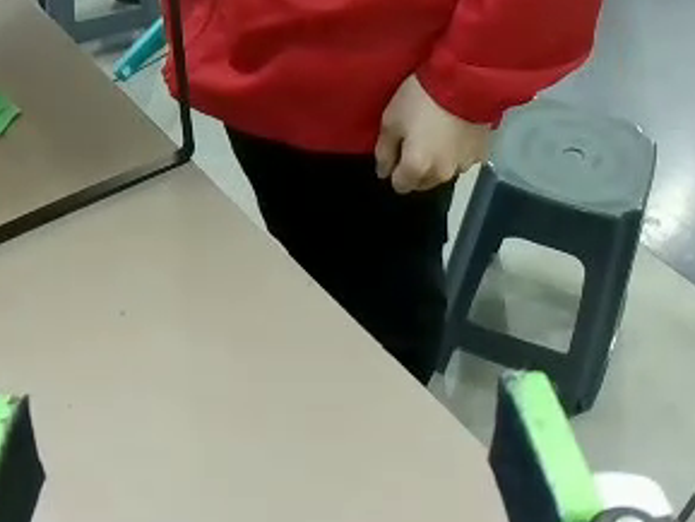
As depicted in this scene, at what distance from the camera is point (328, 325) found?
0.45m

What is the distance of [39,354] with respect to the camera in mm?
422

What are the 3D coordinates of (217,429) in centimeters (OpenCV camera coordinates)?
(-5.9, 8.0, 39.9)

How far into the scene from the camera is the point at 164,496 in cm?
37.1

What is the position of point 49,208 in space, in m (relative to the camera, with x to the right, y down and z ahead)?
(-0.177, -0.030, 0.493)

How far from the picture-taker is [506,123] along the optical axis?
4.376 feet

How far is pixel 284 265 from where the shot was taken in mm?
478

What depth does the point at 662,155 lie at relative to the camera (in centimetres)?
196.8

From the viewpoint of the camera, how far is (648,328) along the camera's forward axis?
1549 mm

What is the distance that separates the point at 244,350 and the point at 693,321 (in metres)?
1.33

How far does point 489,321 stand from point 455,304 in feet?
0.49

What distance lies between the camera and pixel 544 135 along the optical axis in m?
1.32

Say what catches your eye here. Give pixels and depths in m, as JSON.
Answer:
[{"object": "grey stool", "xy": [556, 210], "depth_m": 1.224}]

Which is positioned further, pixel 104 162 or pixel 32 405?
pixel 104 162

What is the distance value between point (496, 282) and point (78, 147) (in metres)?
1.16

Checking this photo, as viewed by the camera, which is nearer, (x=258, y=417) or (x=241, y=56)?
(x=258, y=417)

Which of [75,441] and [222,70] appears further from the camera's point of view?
[222,70]

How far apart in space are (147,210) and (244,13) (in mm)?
226
